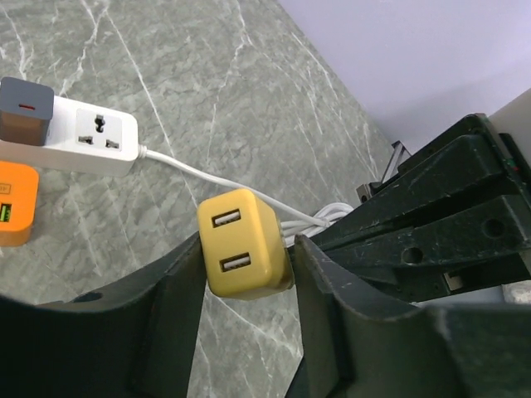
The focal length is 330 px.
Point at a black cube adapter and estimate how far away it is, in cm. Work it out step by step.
Pixel: (26, 101)
Edge pixels: (22, 143), (27, 81)
Span in pixels = √((27 − 22)² + (143 − 81)²) = 62 px
Actual span ≈ 4.2 cm
Distance from the camera = focal length × actual span / span in pixels = 330 × 4.2 / 62 = 22.4 cm
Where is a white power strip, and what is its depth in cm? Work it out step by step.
Pixel: (93, 138)
Edge pixels: (66, 169), (75, 101)
Span in pixels = √((75 − 66)² + (169 − 101)²) = 69 px
Actual span ≈ 5.5 cm
Distance from the camera = focal length × actual span / span in pixels = 330 × 5.5 / 69 = 26.3 cm
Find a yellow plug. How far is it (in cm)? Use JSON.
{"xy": [242, 242], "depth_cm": 12.3}
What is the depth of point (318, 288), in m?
0.089
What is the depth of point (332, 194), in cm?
47.5
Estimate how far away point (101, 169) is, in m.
0.272
